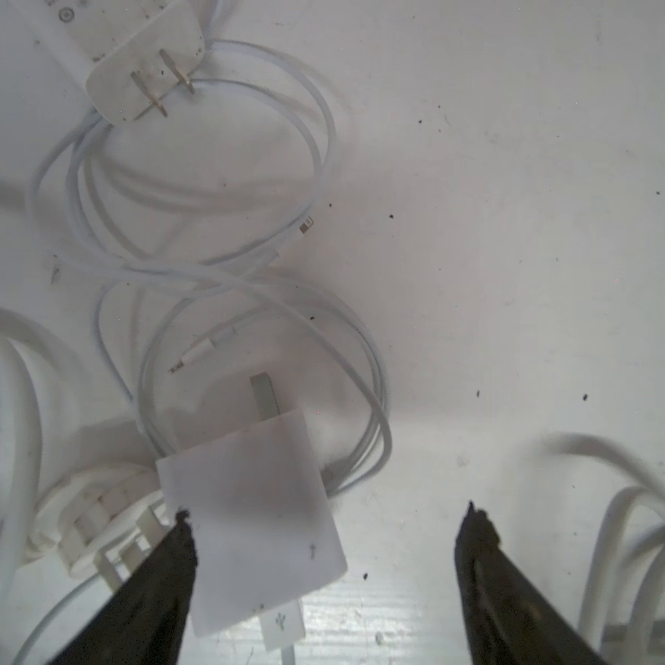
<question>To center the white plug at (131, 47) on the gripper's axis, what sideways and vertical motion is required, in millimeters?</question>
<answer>The gripper should go 61 millimeters left and 109 millimeters up.</answer>
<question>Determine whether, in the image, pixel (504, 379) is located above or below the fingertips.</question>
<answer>In the image, pixel (504, 379) is above the fingertips.</answer>
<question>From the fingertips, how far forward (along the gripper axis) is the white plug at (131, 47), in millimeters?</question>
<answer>88 millimeters forward.</answer>
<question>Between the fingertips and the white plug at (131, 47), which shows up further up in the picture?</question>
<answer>The white plug at (131, 47) is further up in the picture.</answer>
